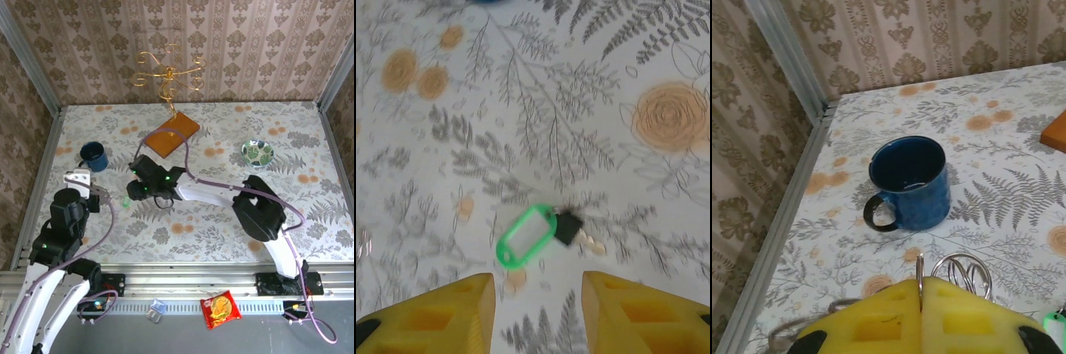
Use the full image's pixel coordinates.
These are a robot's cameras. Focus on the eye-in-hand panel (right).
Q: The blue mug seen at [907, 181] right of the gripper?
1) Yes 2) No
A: 2
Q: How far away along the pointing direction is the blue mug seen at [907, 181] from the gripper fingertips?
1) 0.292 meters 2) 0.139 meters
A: 1
